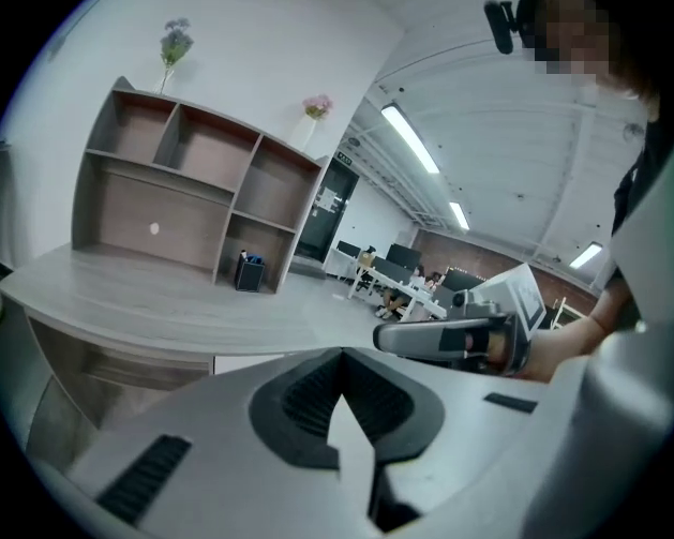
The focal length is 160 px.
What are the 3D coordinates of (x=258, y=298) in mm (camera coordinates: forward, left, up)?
(522, 268, -99)

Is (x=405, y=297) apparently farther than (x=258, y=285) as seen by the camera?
Yes

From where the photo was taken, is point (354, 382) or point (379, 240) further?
point (379, 240)

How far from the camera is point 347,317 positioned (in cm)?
216.0

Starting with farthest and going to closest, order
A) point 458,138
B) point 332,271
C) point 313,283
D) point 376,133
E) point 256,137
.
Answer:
point 332,271 → point 313,283 → point 376,133 → point 458,138 → point 256,137

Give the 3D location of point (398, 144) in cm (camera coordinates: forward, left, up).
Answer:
(195.2, -89.2, 185.5)

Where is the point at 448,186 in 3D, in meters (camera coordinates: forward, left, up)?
(2.397, -2.008, 1.500)

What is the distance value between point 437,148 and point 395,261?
1746 mm

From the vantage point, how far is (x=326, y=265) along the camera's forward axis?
359.0 centimetres

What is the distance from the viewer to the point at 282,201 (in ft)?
1.954

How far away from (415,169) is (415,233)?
8.683ft

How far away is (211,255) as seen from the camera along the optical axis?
20.73 inches

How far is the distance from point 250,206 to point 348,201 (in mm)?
3151

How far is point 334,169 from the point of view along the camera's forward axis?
3.040 metres

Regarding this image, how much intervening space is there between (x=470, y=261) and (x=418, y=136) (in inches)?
143.22

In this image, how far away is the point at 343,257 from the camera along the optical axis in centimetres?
371.6

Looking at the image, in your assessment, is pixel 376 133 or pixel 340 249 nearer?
pixel 376 133

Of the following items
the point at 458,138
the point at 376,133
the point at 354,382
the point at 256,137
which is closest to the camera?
the point at 354,382

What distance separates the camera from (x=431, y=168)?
1.661m

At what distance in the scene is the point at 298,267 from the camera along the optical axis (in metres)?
3.164

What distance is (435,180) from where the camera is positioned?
2219 millimetres

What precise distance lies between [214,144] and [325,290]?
8.547 ft

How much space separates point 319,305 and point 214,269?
181.7cm
